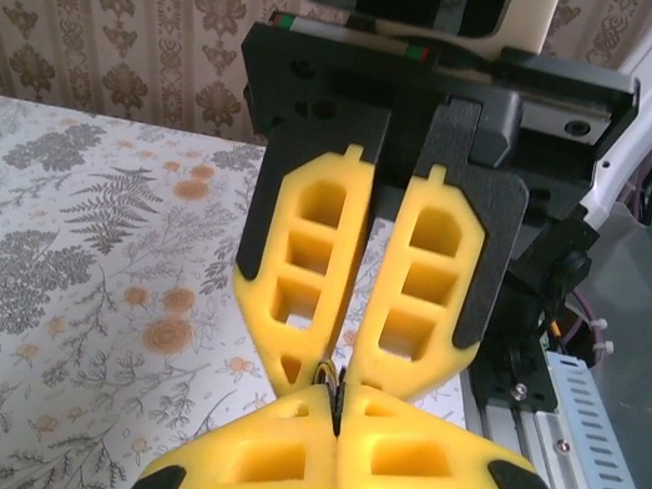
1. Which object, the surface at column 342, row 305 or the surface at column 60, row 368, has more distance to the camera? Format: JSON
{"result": "surface at column 60, row 368"}
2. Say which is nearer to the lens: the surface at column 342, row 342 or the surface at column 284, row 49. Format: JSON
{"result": "surface at column 284, row 49"}
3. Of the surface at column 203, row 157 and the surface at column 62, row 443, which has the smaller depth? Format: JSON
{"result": "surface at column 62, row 443"}
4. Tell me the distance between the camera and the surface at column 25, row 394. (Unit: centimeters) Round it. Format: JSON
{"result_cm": 35}
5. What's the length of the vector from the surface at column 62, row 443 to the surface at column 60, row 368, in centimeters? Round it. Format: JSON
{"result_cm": 6}
